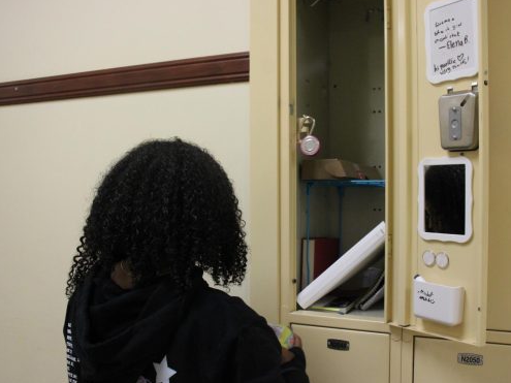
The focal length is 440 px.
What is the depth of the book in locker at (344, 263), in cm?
119.2
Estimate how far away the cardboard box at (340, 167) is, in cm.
127.6
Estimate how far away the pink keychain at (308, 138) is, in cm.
125.2
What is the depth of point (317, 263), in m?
1.35
